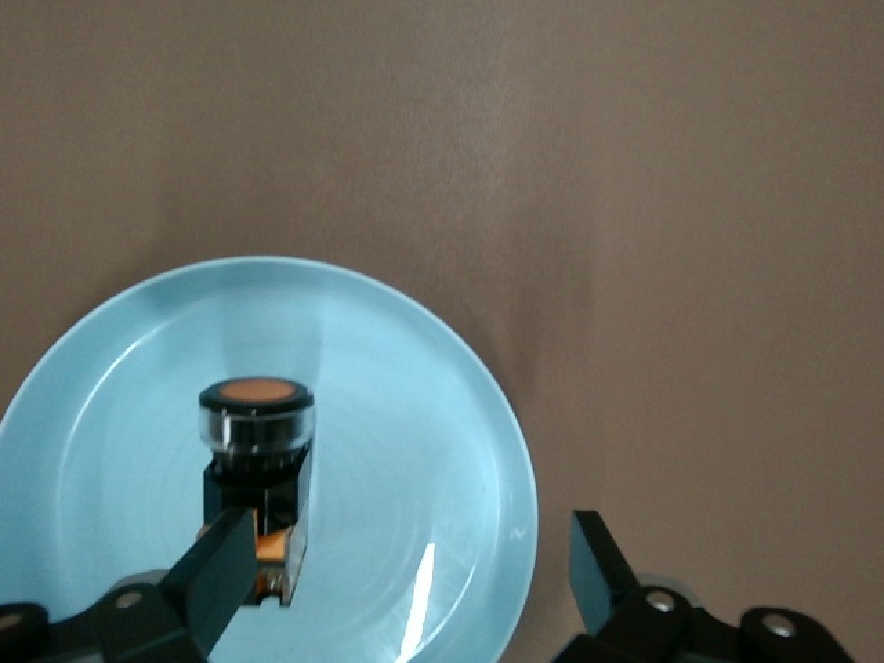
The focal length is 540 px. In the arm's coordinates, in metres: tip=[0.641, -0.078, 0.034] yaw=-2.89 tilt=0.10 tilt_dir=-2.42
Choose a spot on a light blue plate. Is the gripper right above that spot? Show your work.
Light blue plate: at (419, 567)
Where the gripper would land: (410, 500)
Offset right in the image ≈ 0.003 m
Offset up in the image ≈ -0.025 m
Image right, in the arm's axes = (cos(yaw), sin(yaw)) = (cos(-2.89), sin(-2.89)) = (-0.969, -0.249)
Image up, in the arm's axes = (-sin(yaw), cos(yaw)) = (0.249, -0.969)
Move = offset right × image right + offset up × image up = 0.003 × (-0.969, -0.249) + (-0.025) × (0.249, -0.969) = (-0.009, 0.023) m
Target = tip + move = (0.641, -0.078) + (-0.009, 0.023) = (0.632, -0.055) m
Distance to move = √((-0.009)² + 0.023²) = 0.025 m
Lined up (within 0.02 m)? 0.025 ≥ 0.02, so no
